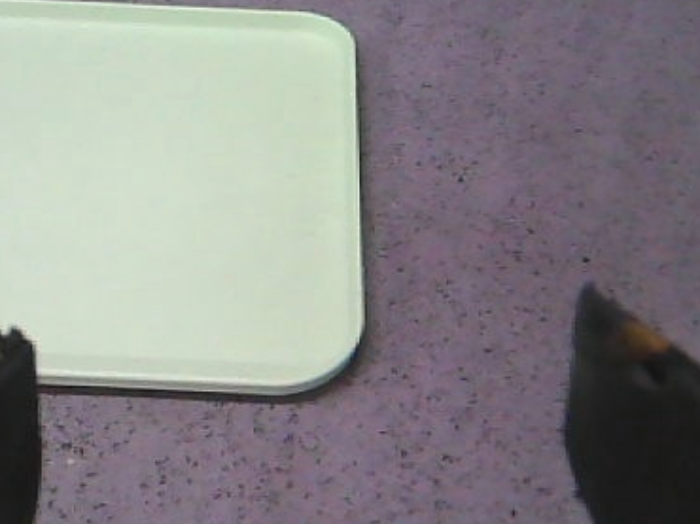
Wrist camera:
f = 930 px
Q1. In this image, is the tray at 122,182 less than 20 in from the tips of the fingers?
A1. yes

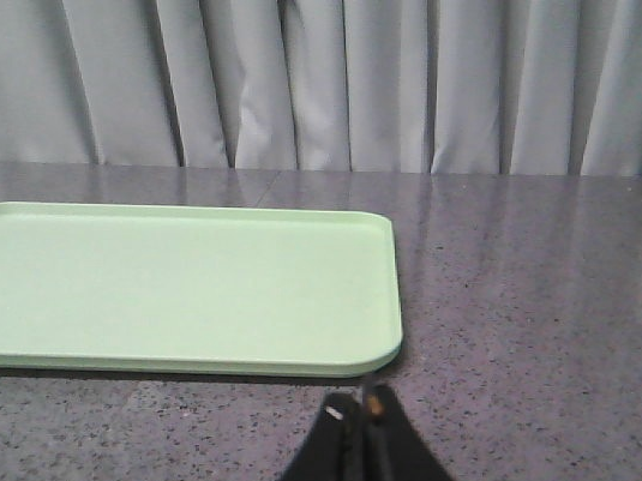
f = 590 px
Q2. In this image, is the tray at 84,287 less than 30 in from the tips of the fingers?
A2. yes

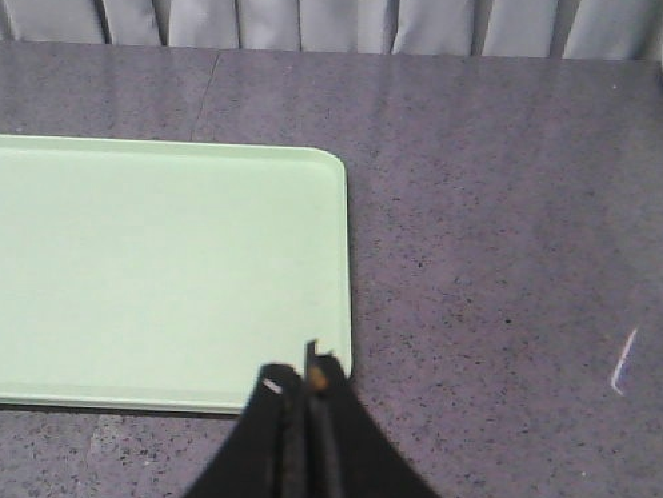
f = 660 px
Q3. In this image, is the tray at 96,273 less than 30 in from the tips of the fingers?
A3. yes

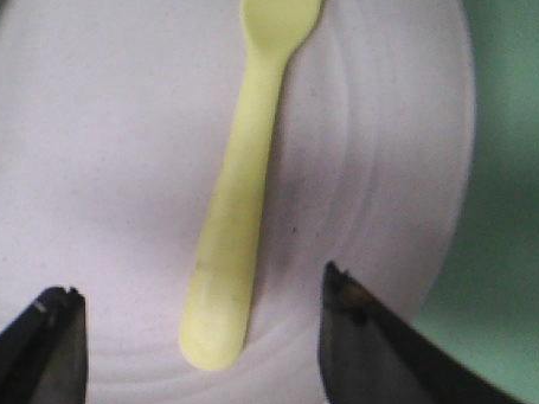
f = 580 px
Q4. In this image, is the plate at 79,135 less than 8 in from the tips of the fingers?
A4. yes

